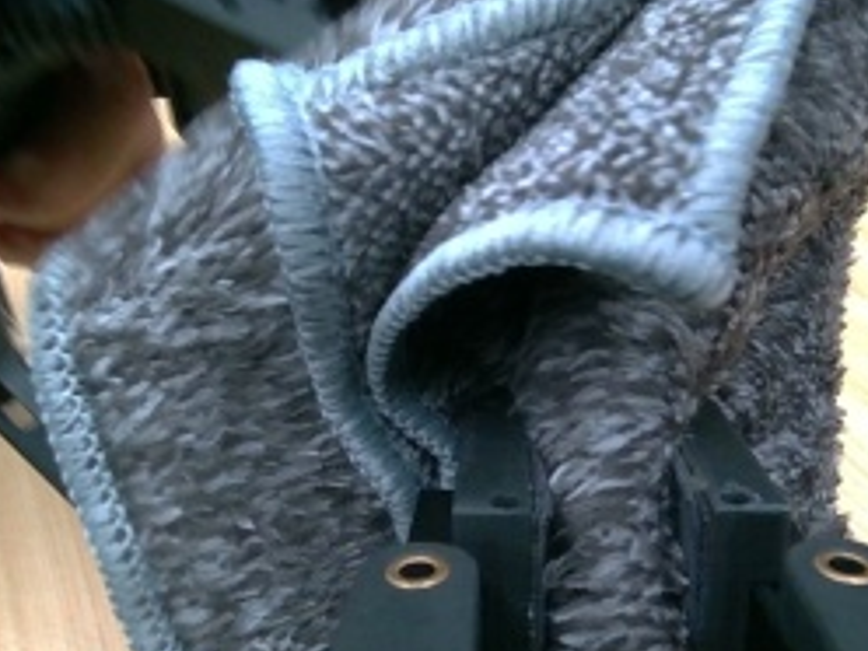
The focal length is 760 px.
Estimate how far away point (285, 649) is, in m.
0.096
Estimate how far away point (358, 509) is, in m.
0.095
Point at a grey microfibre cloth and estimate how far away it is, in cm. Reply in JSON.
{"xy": [523, 201], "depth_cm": 7.9}
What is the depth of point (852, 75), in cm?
9.2
